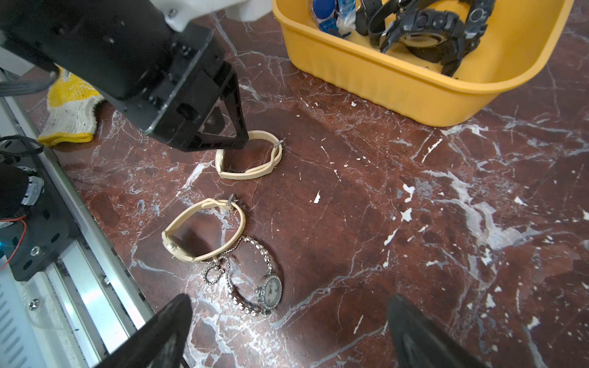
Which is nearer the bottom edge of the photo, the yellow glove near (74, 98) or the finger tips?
The finger tips.
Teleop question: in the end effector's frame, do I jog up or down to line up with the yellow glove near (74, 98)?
Up.
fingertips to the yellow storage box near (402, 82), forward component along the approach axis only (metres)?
0.140 metres.
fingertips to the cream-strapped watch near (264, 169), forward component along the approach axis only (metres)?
0.141 metres.
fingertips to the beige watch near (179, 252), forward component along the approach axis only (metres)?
0.077 metres.
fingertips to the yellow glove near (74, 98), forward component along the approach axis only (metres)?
0.249 metres.
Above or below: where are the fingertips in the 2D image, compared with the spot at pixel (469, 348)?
Above.
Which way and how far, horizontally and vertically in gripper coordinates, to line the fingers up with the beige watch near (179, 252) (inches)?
Left 3.8 inches; down 1.7 inches.
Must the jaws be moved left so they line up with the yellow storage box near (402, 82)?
No.
